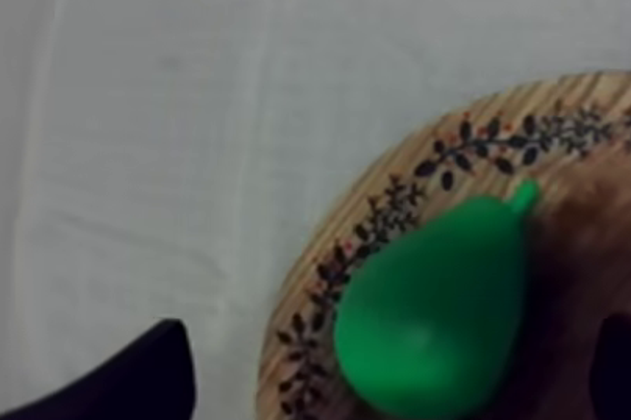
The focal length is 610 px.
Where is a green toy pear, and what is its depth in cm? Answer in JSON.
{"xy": [428, 319], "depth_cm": 19.2}
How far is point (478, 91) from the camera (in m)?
0.25
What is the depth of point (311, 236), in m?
0.28
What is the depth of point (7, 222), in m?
0.37
